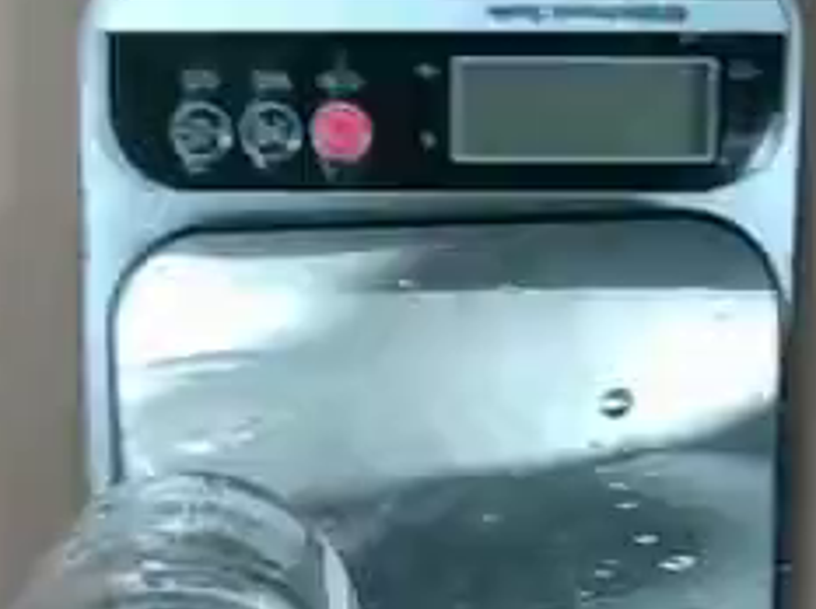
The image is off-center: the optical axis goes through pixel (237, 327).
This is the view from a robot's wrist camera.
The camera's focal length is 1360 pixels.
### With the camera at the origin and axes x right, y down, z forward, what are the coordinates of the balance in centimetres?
(4.1, 1.8, 27.3)

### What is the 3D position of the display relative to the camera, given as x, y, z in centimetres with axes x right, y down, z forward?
(7.2, -4.5, 27.9)

